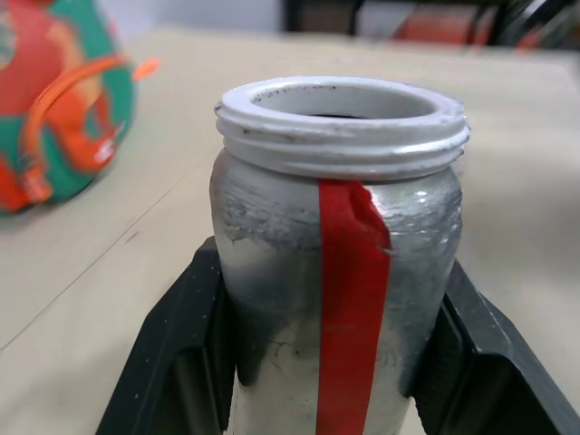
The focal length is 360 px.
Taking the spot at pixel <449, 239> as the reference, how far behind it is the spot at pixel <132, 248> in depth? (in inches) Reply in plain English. Behind the spot at pixel <449, 239>, at a greater camera distance, sits the spot at pixel <132, 248>, by 8.3 in.
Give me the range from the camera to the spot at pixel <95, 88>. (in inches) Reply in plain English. The range from the camera to the spot at pixel <95, 88> is 11.7 in.
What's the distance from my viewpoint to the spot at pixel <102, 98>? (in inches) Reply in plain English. From the lens, the spot at pixel <102, 98> is about 11.9 in away.
